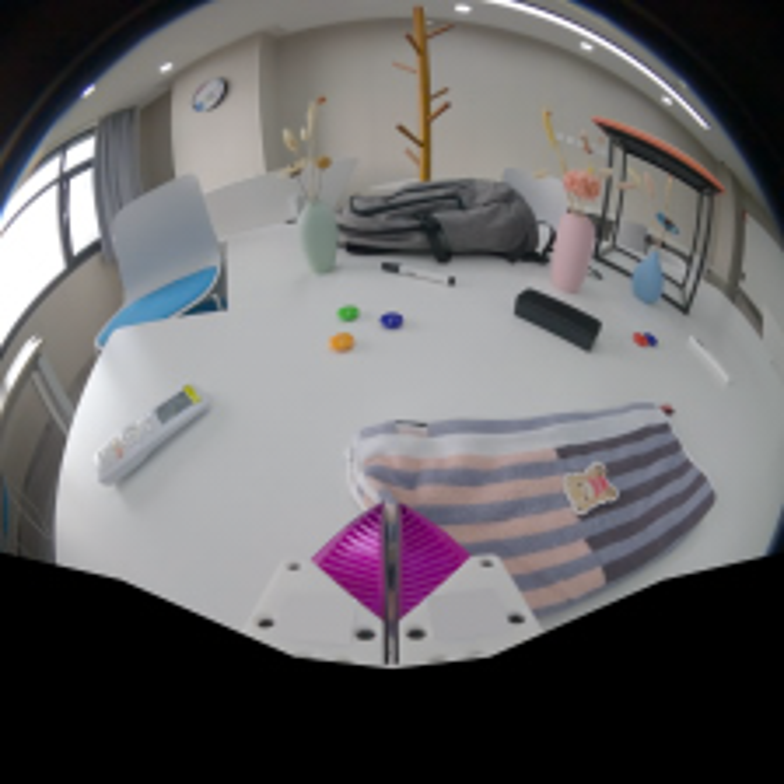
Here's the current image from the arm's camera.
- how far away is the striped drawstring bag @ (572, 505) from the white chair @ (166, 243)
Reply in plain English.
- About 47.5 inches apart.
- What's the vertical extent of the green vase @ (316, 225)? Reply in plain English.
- Its top is 5.4 inches up.
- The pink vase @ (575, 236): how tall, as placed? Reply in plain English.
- It's 5.9 inches tall.
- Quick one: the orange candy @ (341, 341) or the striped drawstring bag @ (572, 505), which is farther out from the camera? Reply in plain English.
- Farther: the orange candy
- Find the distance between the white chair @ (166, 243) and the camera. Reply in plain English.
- Roughly 28.5 inches from the viewpoint.
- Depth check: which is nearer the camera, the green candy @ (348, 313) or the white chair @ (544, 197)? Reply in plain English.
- The green candy, I think.
